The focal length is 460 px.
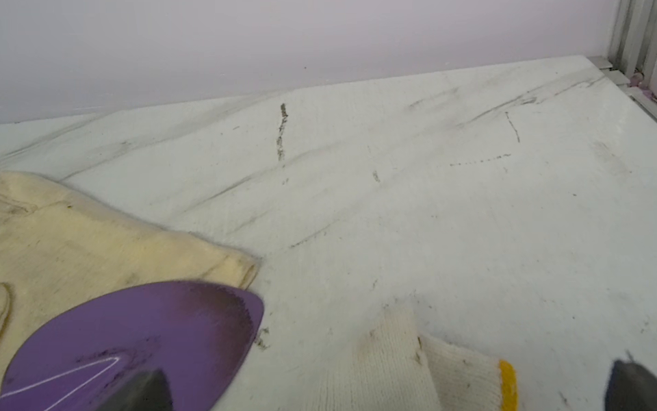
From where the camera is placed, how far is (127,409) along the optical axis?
94 mm

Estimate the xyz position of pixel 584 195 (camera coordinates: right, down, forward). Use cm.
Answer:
(15.9, -0.6, 27.2)

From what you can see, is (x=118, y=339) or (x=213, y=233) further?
(x=213, y=233)

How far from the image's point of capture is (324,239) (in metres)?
0.275

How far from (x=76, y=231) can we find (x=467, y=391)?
0.757 ft

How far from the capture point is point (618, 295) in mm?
224

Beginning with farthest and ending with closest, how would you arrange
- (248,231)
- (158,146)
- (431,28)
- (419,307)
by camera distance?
1. (431,28)
2. (158,146)
3. (248,231)
4. (419,307)

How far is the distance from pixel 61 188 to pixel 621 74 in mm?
454

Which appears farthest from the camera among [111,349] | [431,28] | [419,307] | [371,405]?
[431,28]

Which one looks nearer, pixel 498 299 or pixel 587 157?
pixel 498 299

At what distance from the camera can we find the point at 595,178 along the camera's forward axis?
0.280 m

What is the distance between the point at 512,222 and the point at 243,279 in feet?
0.501

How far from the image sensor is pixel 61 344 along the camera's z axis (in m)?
0.215

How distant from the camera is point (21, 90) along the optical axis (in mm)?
415

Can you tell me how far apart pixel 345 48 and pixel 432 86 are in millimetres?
85

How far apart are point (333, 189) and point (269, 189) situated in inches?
1.67

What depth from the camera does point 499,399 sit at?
0.611 ft

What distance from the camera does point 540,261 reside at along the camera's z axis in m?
0.244

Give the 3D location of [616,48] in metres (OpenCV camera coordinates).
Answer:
(0.272, -0.138, 0.391)

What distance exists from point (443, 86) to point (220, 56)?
0.638 ft

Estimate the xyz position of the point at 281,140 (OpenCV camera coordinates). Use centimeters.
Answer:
(-3.3, -4.7, 34.7)

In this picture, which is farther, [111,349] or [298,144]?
[298,144]

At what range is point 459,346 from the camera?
20.2 centimetres
